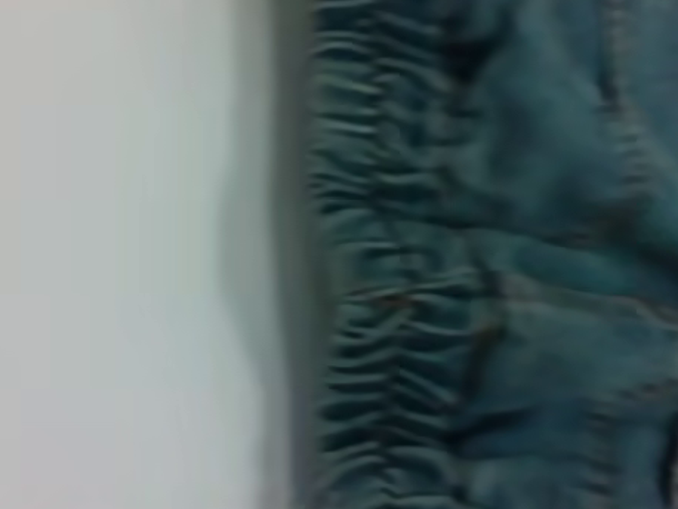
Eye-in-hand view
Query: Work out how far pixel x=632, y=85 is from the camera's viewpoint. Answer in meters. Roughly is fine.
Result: It's roughly 0.33 m from the lens.
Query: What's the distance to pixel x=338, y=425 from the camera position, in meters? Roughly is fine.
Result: I'd estimate 0.22 m.
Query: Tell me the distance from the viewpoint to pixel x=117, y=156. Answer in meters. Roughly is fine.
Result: 0.21 m, roughly.
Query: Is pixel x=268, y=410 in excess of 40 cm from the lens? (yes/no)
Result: No.
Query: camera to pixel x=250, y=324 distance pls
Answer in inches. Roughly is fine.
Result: I'd estimate 9 in.
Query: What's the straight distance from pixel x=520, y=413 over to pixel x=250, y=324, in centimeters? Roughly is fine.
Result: About 8 cm.
